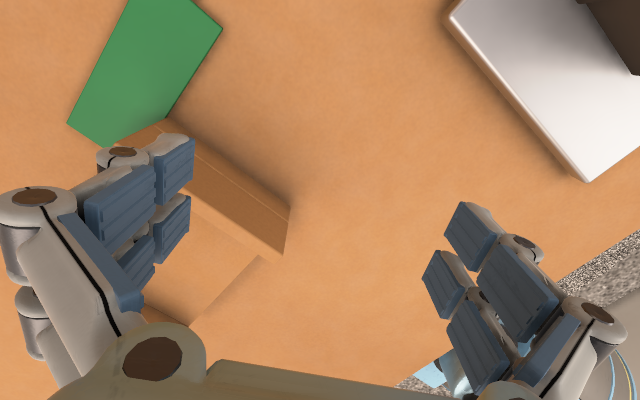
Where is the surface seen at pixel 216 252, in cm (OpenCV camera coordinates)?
(-15.9, 8.0, 47.9)

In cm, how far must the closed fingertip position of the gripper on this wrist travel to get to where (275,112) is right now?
31.9

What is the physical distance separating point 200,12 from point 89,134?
0.764ft

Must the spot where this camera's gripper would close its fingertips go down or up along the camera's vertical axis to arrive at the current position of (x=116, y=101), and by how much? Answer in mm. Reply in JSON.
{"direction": "up", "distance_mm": 139}

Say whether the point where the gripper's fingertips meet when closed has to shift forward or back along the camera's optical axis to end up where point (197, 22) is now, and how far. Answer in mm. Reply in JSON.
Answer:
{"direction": "forward", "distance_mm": 229}

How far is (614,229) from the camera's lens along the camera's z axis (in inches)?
20.56

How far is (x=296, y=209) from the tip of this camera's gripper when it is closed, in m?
0.356

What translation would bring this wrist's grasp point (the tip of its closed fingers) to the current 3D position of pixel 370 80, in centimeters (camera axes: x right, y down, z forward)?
(6.7, -16.6, 26.7)

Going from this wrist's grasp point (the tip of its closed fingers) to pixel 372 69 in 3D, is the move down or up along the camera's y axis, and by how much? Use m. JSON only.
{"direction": "up", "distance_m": 0.178}

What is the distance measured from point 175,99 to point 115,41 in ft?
0.300

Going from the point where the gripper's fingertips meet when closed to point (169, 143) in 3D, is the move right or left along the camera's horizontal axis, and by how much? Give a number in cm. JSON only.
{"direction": "left", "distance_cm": 5.7}

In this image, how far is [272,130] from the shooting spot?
0.445 metres

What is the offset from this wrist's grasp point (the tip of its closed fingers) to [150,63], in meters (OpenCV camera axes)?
(-0.216, -0.181, 0.249)

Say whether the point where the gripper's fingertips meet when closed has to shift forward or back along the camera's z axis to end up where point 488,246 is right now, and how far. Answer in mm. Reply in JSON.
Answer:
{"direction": "back", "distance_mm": 26}

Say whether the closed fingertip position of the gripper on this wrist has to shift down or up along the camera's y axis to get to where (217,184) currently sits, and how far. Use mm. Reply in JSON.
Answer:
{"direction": "up", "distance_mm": 27}

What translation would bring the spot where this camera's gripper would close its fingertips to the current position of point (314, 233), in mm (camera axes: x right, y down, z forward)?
(-10, 49, 375)

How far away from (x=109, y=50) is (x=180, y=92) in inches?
3.67

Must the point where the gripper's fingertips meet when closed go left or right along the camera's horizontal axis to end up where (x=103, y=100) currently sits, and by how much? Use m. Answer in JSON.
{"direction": "left", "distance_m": 0.290}

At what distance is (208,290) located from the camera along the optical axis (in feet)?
1.685

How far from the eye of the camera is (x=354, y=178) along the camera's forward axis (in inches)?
18.86
